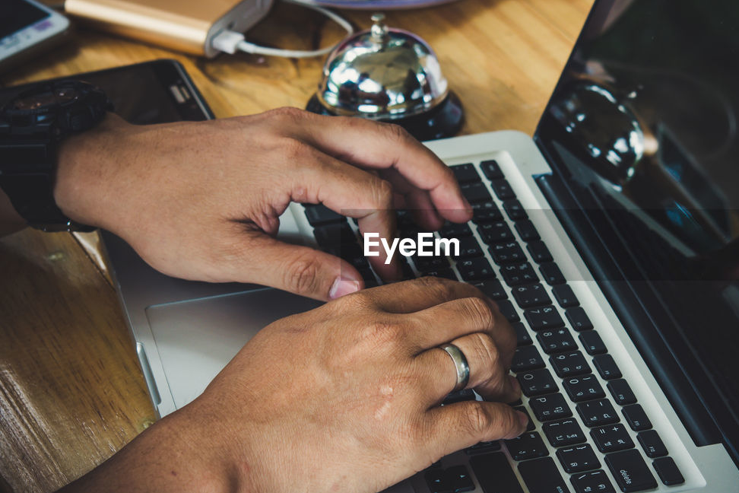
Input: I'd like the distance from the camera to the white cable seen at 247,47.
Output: 726 millimetres
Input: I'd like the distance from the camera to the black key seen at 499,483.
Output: 497 millimetres
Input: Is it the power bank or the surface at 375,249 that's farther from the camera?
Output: the power bank
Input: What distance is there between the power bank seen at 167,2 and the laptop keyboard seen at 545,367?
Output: 355 millimetres
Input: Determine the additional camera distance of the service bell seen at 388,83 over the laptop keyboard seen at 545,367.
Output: 107 millimetres
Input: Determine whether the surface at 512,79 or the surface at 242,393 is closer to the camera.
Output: the surface at 242,393
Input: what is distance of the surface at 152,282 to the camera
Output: 571 millimetres
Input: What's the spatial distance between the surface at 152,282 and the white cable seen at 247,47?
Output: 208 millimetres
